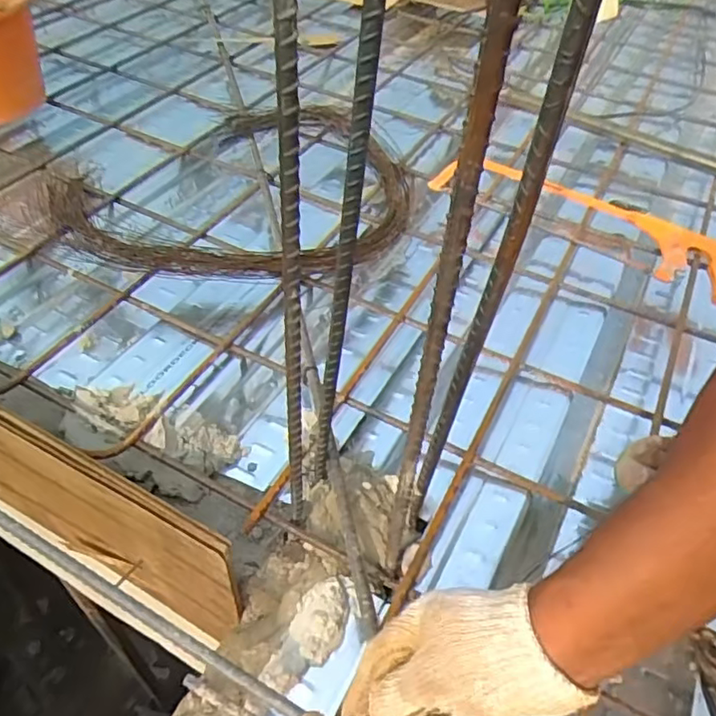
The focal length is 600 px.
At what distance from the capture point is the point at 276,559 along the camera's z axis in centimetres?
56.1

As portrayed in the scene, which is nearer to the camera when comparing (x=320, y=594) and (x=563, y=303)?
(x=320, y=594)

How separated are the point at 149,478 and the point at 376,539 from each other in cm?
23.9

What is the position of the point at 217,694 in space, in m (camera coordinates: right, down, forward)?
(-0.104, 0.248, 0.439)

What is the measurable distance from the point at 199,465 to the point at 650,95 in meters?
1.15

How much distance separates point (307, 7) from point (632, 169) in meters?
0.96

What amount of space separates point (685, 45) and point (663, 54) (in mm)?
91

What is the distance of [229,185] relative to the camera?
1014 mm

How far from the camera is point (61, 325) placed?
2.495ft

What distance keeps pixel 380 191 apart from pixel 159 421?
500 millimetres

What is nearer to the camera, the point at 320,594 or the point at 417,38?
the point at 320,594

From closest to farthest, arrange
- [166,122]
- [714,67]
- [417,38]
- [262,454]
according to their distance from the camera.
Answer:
1. [262,454]
2. [166,122]
3. [714,67]
4. [417,38]

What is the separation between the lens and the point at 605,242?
2.844 feet

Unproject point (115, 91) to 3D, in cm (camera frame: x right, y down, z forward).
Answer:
(-49.3, -54.2, 121.6)

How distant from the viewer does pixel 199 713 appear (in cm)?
46.2

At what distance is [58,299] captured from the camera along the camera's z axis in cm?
81.6

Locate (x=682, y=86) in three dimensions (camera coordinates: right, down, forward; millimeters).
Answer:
(674, -564, 1239)

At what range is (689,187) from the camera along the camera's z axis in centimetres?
107.2

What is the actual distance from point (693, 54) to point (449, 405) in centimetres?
145.1

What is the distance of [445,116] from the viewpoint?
1.09 m

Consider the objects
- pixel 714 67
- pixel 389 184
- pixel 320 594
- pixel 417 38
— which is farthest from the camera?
pixel 417 38

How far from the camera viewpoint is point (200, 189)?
3.294ft

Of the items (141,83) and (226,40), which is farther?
(226,40)
